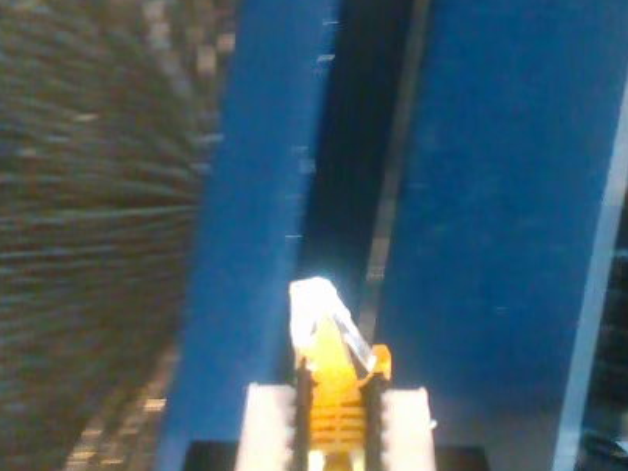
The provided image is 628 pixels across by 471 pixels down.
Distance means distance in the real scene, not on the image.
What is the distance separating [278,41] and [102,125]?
0.368ft

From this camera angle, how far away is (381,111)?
1.204ft

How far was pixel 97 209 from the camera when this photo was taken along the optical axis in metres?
0.271

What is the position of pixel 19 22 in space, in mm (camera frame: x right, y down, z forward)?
(-74, -53, 240)

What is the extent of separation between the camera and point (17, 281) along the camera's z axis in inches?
10.11

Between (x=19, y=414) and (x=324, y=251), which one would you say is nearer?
(x=19, y=414)

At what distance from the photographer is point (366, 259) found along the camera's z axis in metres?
0.367

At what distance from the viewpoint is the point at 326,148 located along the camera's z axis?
14.92 inches

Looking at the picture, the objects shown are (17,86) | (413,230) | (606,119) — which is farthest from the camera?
(413,230)

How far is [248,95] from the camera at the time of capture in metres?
0.352

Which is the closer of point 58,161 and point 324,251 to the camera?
point 58,161

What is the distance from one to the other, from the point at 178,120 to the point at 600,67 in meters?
0.143

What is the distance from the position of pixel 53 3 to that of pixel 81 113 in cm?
3.0

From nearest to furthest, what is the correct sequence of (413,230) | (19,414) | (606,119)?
(19,414), (606,119), (413,230)

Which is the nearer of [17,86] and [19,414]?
[17,86]

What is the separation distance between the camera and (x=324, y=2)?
1.223 feet

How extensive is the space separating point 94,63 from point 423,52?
152mm

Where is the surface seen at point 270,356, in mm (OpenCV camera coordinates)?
(-18, 49, 386)

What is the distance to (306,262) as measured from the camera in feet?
1.254

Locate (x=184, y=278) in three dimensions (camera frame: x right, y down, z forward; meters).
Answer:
(-0.041, 0.013, 0.302)

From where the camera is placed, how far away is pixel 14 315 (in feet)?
0.848

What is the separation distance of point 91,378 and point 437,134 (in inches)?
6.65

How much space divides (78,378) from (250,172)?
0.113 metres
